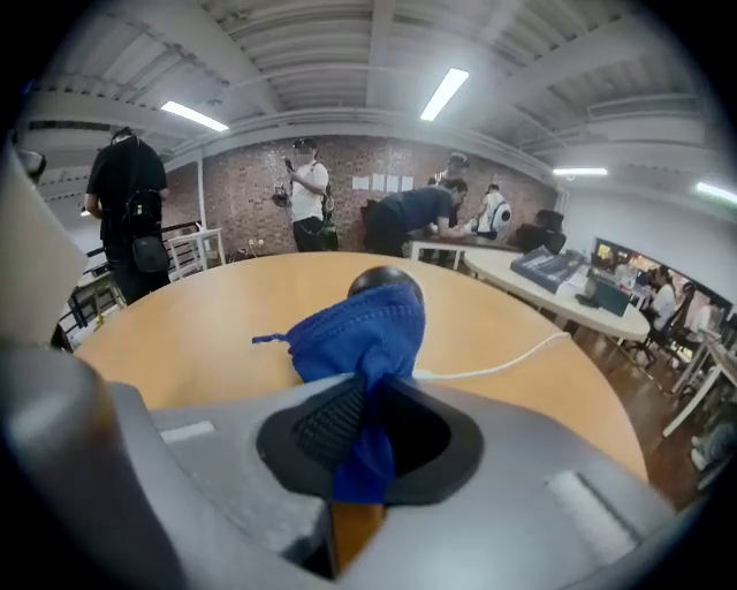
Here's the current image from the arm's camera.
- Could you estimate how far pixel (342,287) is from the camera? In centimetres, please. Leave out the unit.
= 37.1
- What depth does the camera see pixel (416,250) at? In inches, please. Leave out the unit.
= 48.5
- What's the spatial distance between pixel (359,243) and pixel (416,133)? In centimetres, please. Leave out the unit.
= 233.9
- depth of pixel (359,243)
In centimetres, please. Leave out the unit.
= 324.1
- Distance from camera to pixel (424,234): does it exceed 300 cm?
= no
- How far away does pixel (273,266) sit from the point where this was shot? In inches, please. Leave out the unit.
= 19.1
